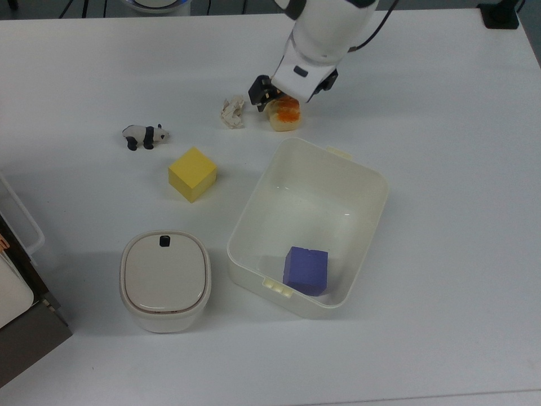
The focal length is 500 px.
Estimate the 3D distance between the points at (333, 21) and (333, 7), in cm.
2.1
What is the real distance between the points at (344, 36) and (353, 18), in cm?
3.5
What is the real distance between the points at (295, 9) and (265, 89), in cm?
17.4
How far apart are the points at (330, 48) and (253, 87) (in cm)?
19.7
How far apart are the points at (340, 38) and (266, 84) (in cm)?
18.7
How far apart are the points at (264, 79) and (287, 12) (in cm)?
15.3
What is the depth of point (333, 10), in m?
0.639
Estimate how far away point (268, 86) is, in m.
0.850
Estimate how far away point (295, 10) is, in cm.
69.7
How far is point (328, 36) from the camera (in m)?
0.679
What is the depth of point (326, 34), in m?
0.677
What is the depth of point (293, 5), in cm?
69.1
